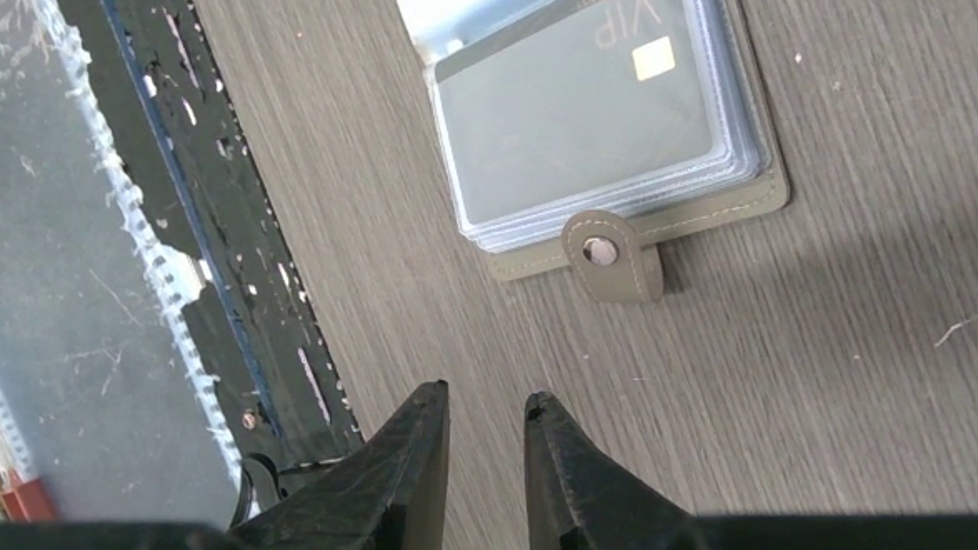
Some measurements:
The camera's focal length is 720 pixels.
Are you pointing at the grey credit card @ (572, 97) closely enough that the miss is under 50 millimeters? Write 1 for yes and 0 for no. 1
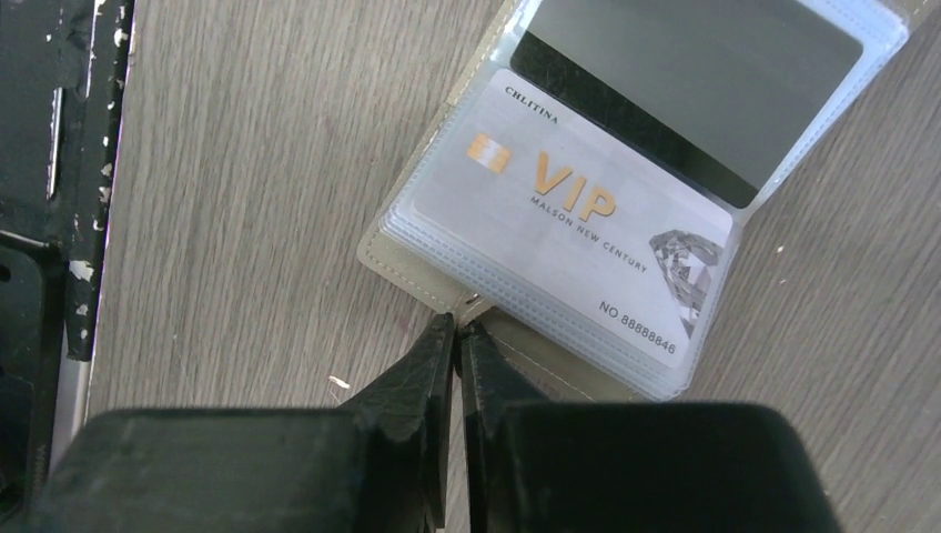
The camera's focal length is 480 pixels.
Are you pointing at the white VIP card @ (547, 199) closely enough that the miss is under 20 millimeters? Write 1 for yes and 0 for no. 0
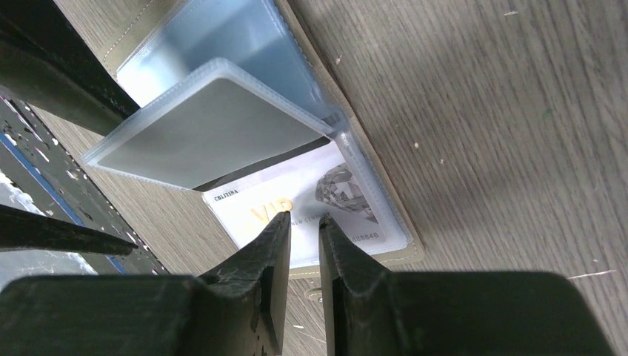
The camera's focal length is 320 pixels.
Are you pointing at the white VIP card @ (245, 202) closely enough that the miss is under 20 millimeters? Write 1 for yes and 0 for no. 0
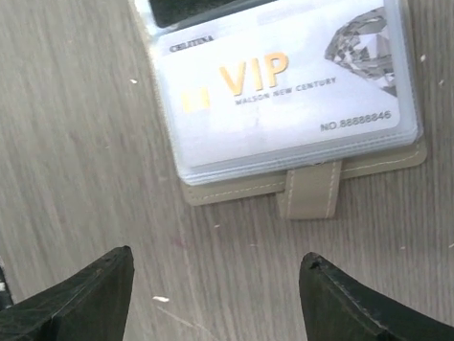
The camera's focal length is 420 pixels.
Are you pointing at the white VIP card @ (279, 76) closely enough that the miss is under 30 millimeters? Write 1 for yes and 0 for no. 0
